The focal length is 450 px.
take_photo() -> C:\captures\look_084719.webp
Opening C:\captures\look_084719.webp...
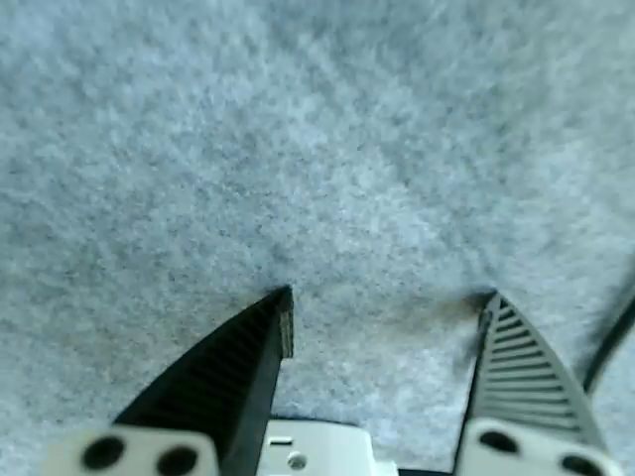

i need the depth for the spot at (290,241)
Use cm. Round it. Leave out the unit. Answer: 11
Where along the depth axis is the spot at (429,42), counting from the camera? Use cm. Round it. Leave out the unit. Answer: 9
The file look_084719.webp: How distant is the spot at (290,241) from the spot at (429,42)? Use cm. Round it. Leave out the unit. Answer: 5
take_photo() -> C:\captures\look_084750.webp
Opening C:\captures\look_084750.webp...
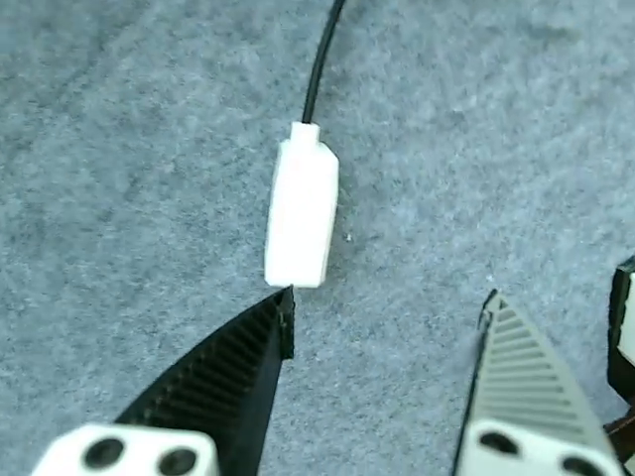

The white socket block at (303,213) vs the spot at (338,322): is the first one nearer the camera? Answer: Yep
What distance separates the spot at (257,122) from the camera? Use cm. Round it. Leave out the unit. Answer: 16
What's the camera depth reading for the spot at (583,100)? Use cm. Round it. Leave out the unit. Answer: 17
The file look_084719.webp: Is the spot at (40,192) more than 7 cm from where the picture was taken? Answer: Yep
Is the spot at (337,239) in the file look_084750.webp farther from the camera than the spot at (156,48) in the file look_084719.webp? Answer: Yep
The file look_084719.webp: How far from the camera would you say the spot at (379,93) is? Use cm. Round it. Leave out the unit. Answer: 9
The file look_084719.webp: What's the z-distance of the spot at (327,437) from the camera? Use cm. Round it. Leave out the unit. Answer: 14
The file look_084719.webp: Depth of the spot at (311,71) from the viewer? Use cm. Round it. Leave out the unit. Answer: 9
